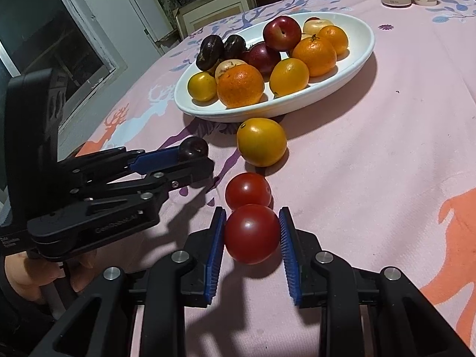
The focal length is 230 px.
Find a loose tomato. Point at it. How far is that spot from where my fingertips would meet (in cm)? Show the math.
Where the fingertips would meet: pixel (254, 219), depth ~ 12.9 cm
Loose tomato: pixel (248, 190), depth ~ 14.3 cm
Forward = object depth - fingertip depth = 14.3 - 12.9 = 1.4 cm
Right of the fingertips ~ -0.4 cm
Down from the fingertips ~ -1.5 cm
Total distance = sqrt(forward**2 + right**2 + down**2) = sqrt(1.4**2 + (-0.4)**2 + (-1.5)**2) = 2.1 cm
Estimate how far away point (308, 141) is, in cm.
18.4
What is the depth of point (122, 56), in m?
1.218
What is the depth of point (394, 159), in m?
0.138
